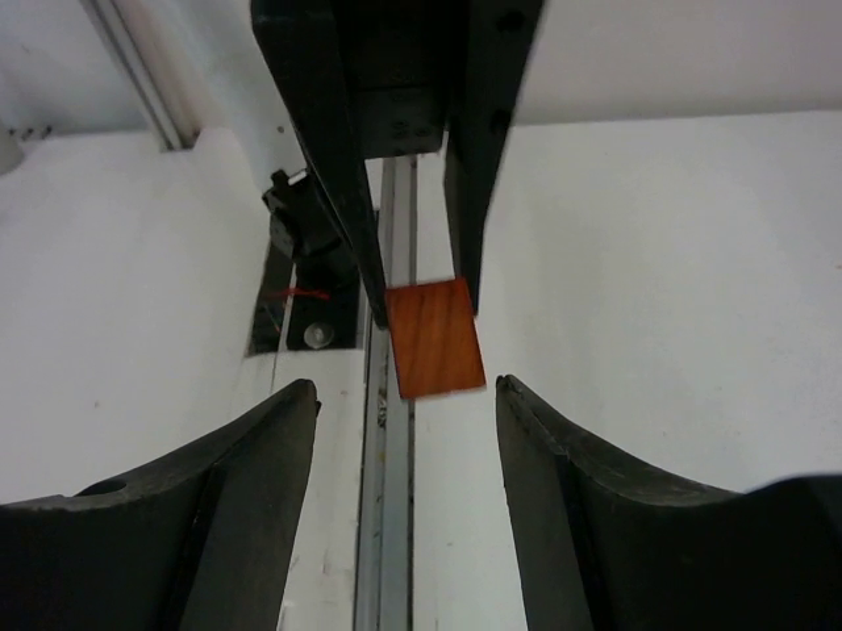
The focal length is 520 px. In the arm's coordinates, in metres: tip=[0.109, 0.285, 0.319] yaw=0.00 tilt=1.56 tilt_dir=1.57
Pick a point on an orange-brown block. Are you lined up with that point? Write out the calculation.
Orange-brown block: pixel (430, 316)
Spot straight below the gripper: (434, 602)
Gap right in the picture ≈ 0.007 m
Gap up in the picture ≈ 0.039 m
Picture right, in the arm's axes = (cos(yaw), sin(yaw)) = (cos(0.00), sin(0.00)) = (1.000, 0.000)
Picture up, in the arm's axes = (-sin(yaw), cos(yaw)) = (0.000, 1.000)
Move = gap right * picture right + gap up * picture up = 0.007 * (1.000, 0.000) + 0.039 * (0.000, 1.000) = (0.007, 0.039) m
Target = tip + move = (0.109, 0.285) + (0.007, 0.039) = (0.116, 0.324) m
Length of the move = sqrt(0.007^2 + 0.039^2) = 0.040 m
Lined up (within 0.02 m)? 0.040 >= 0.02, so no
